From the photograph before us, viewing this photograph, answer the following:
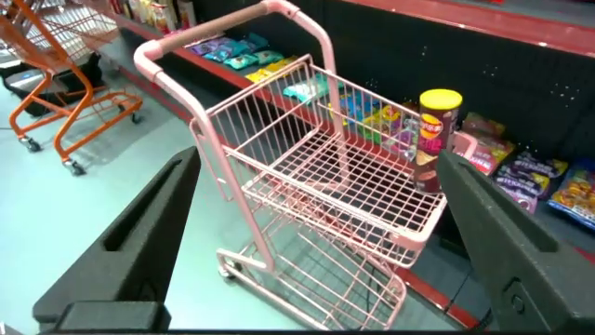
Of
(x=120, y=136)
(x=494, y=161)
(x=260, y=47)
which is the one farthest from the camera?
(x=120, y=136)

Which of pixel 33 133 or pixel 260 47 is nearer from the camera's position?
pixel 260 47

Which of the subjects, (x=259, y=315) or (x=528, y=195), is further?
(x=259, y=315)

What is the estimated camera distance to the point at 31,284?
120.8cm

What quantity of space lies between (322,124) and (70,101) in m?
1.934

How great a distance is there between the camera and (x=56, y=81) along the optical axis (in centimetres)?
192.0

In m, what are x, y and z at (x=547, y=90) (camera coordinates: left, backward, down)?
(-0.653, -0.792, -0.220)

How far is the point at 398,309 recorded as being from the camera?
950mm

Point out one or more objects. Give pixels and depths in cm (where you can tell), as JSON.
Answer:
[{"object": "canister", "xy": [435, 139], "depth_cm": 56.8}, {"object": "cart", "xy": [325, 172]}]

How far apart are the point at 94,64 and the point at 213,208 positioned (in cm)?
153.0

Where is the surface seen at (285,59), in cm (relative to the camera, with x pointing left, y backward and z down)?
(6.1, -131.2, -50.0)

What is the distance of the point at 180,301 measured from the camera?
1.125 metres

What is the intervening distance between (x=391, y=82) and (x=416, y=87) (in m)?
0.097

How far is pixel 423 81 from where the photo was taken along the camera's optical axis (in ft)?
3.304

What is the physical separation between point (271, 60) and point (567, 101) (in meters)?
1.019

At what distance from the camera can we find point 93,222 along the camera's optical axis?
4.637 ft

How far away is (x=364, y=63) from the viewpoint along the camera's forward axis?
1.122m

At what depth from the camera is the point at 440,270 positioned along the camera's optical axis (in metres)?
1.050
